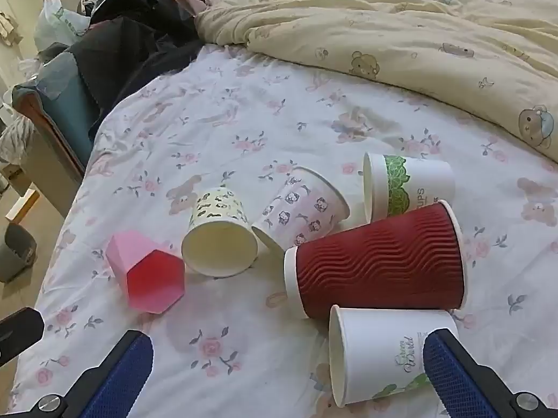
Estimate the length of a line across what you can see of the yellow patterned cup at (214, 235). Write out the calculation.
Real span ≈ 6.8 cm
Endpoints: (181, 251), (248, 220)
Span in pixels = √((248 − 181)² + (251 − 220)²) = 74 px
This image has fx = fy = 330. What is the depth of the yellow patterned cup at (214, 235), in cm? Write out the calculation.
Distance from the camera = focal length × real span ÷ span in pixels = 330 × 6.8 ÷ 74 = 30.3 cm
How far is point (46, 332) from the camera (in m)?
0.30
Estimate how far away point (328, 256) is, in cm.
23.6
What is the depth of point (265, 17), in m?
0.64
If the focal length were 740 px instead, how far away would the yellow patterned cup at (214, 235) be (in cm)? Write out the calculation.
Distance from the camera = focal length × real span ÷ span in pixels = 740 × 6.8 ÷ 74 = 68.0 cm
